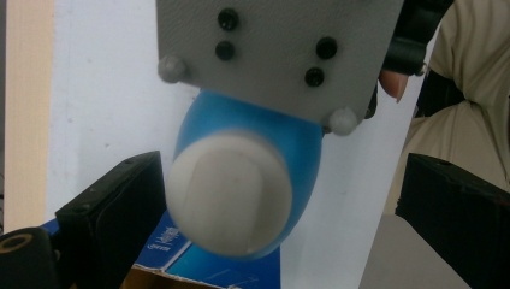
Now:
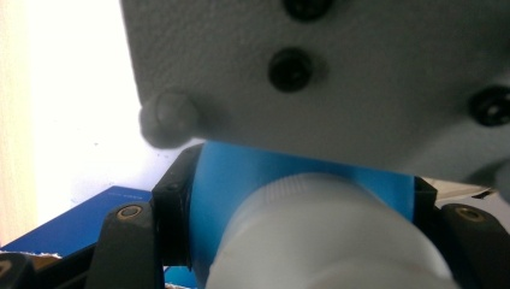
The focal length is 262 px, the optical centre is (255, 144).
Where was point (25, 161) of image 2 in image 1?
[38, 158]
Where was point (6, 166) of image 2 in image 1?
[19, 162]
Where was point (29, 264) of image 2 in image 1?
on the gripper
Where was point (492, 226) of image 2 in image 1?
on the gripper
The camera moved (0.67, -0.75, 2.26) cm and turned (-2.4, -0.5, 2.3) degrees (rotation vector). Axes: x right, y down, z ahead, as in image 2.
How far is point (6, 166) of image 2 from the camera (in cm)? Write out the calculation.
In image 1: (19, 162)
Lens distortion: small
Corrected for the turn = (19, 162) rotated by (2.4, 0.5, -2.3) degrees = (24, 160)
Disparity in x = 24 - 6 = 18 px
Pixels from centre = 24 - 255 = -231 px
Depth = (focal length * move right - pixels from centre * move ahead) / disparity = (262 * 0.67 - (-231) * 2.26) / 18 = (175.54 - (-522.06)) / 18 = 697.6 / 18 = 38.8 cm
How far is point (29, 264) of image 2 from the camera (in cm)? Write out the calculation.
In image 1: it moves with the camera, so can't triangulate
Depth by eye ~ 6.6 cm
